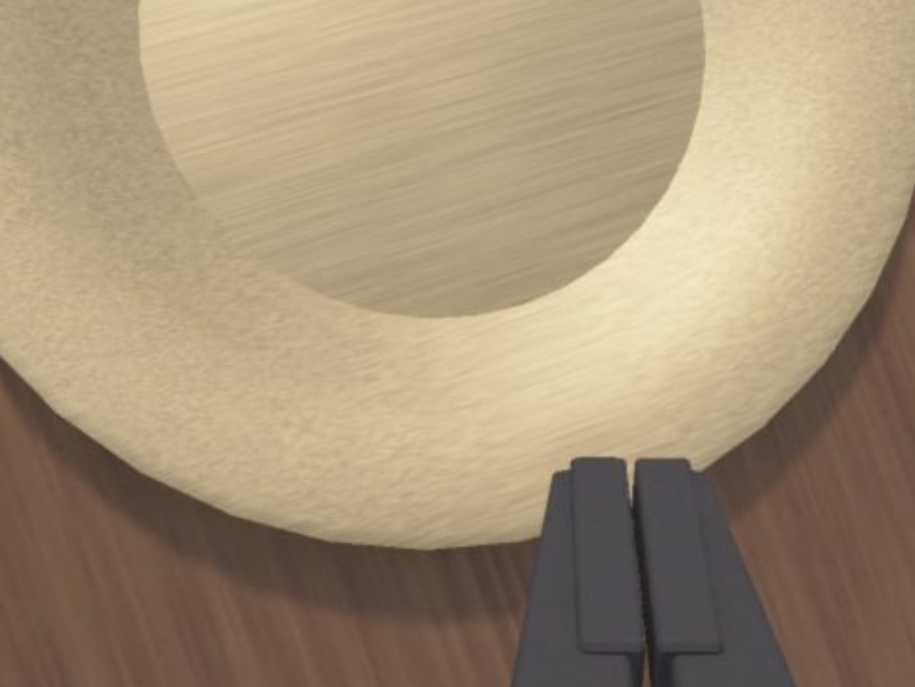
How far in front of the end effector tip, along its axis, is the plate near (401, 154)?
0.140 meters
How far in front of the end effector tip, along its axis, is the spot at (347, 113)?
0.143 meters
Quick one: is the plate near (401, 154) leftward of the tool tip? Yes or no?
Yes
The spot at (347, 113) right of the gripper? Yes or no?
No
